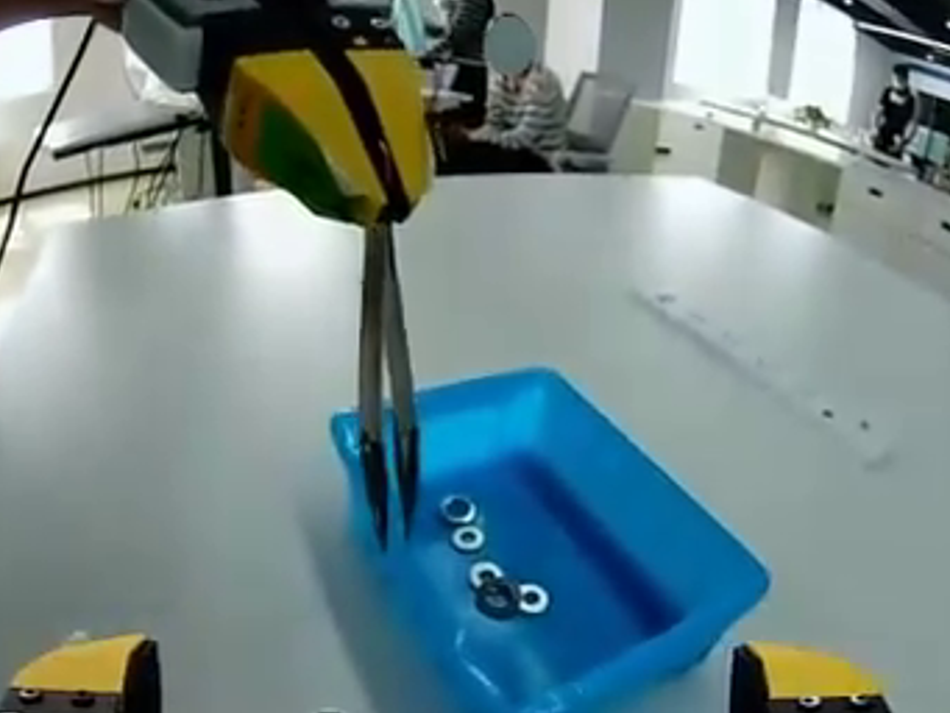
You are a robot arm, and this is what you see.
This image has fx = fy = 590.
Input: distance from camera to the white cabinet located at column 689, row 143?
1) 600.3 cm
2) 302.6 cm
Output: 2)
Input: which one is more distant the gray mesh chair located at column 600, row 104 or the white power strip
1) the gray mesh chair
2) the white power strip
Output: 1)
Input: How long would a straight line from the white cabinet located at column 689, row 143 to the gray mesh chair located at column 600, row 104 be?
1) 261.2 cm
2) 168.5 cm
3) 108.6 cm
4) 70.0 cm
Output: 3)
